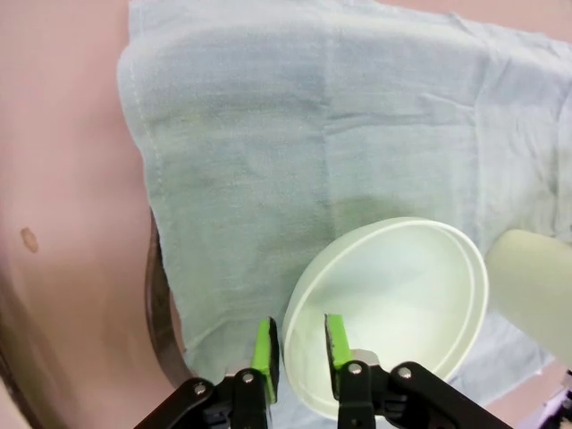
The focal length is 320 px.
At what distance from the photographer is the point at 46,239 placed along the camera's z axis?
14.1cm

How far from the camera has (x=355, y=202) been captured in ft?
0.595

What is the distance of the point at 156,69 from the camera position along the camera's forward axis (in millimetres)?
138

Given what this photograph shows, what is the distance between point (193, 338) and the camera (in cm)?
17.3

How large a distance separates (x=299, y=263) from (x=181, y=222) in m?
0.067

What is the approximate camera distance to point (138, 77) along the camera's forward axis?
137mm

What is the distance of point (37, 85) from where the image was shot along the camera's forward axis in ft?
0.399

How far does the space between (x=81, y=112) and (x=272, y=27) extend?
0.344 feet

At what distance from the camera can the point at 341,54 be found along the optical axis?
15.7cm

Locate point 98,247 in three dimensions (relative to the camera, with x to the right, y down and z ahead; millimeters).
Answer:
(-96, 14, 151)

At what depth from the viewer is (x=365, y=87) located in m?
0.168

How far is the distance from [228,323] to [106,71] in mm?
150

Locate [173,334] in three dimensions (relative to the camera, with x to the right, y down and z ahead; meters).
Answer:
(-0.061, 0.065, 0.171)

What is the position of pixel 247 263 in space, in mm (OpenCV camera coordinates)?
(-18, 22, 171)

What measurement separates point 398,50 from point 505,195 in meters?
0.142

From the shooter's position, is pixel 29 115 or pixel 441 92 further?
pixel 441 92

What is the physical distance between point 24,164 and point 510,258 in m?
0.317

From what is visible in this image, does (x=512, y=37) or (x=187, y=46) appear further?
(x=512, y=37)

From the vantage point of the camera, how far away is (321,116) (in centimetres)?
16.6

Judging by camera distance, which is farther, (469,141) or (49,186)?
(469,141)

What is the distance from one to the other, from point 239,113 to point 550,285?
21.9cm
